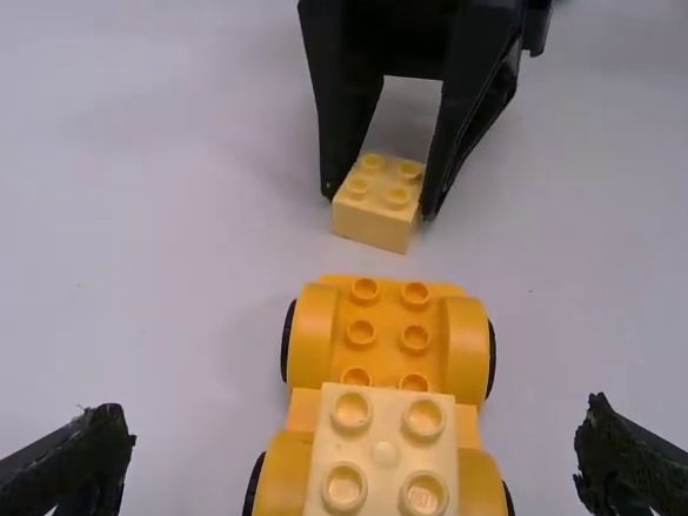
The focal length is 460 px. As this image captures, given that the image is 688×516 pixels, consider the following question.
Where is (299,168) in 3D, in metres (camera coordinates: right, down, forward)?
(-0.021, -0.043, 0.222)

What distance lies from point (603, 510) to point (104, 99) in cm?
29.1

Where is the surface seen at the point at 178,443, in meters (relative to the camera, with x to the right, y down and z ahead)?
(-0.050, 0.056, 0.137)

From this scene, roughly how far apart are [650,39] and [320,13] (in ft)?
0.899

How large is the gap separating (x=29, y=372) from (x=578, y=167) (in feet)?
0.809

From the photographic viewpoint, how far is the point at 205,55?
0.296 metres

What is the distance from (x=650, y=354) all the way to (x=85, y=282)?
209 millimetres

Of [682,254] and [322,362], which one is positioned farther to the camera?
[682,254]

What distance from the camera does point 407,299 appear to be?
0.144 m

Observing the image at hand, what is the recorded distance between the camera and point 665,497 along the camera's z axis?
0.225 feet

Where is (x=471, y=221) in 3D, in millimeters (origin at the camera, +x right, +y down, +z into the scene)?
(55, -16, 200)

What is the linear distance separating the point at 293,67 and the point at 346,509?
0.261 metres

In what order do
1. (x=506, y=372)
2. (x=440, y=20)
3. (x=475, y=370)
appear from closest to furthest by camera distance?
(x=475, y=370) < (x=506, y=372) < (x=440, y=20)

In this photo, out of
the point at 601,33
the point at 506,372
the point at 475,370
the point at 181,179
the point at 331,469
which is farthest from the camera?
the point at 601,33

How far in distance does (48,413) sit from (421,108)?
0.222 metres

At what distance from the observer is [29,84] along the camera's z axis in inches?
10.66

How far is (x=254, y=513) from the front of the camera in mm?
98

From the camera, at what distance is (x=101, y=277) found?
178 millimetres

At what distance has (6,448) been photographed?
0.445 feet

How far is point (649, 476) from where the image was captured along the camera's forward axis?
7.2 centimetres

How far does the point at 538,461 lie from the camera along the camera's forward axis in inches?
5.29

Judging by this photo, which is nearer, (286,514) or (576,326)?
(286,514)

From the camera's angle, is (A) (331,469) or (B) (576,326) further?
(B) (576,326)
